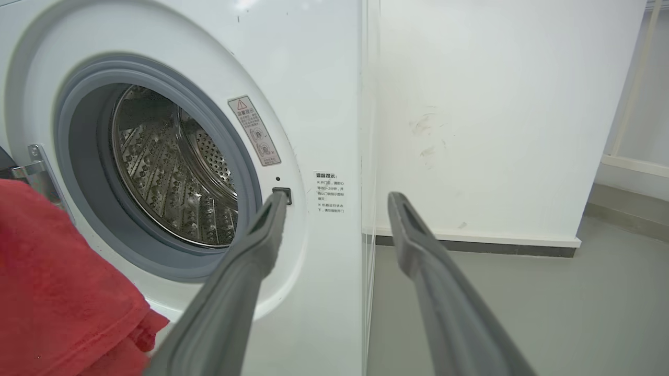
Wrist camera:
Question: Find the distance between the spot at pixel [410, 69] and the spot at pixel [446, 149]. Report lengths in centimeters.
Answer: 26.9 cm

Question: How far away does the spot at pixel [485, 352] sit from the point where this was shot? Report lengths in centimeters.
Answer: 5.6 cm

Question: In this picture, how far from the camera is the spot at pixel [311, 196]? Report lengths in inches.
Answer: 11.3 in

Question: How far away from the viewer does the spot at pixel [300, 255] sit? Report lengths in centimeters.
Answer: 33.4 cm

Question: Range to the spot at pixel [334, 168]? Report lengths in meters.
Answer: 0.269 m

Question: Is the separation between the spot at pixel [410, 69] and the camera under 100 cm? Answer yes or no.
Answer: yes

